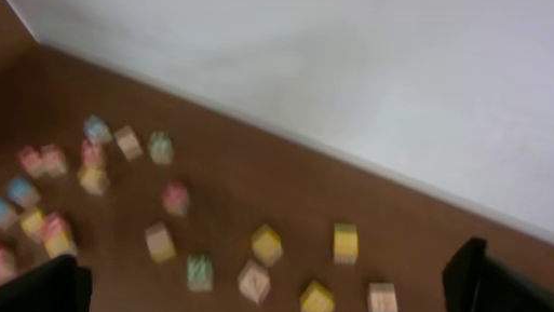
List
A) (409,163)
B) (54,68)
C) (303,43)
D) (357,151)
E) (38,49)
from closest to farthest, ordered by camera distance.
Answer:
1. (303,43)
2. (409,163)
3. (357,151)
4. (54,68)
5. (38,49)

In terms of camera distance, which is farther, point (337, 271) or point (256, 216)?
point (256, 216)

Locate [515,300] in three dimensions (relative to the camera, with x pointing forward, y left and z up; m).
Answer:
(0.078, -0.050, -0.031)

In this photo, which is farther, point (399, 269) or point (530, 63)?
point (399, 269)

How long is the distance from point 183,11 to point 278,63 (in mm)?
172

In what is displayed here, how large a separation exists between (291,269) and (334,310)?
7.5cm

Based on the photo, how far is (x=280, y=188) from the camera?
56.8 centimetres

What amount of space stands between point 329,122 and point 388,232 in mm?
185

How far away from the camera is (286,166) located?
592 mm

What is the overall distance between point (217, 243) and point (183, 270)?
62mm

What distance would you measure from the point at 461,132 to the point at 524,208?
0.153m

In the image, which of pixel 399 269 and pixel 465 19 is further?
pixel 399 269

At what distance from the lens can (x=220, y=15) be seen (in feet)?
1.637

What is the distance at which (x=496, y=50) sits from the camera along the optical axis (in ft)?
1.174

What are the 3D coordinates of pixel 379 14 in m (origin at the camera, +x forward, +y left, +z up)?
(0.386, -0.111, 0.155)

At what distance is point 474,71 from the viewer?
38.5 centimetres

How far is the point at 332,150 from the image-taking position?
604 millimetres

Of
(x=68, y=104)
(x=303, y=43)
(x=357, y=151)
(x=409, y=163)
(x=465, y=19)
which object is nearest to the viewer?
(x=465, y=19)

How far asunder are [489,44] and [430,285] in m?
0.302

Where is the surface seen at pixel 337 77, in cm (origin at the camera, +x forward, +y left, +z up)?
(48.2, -8.1, 10.8)

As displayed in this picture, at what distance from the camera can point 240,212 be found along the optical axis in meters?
0.547

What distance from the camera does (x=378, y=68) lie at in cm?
43.9

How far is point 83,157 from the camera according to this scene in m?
0.612
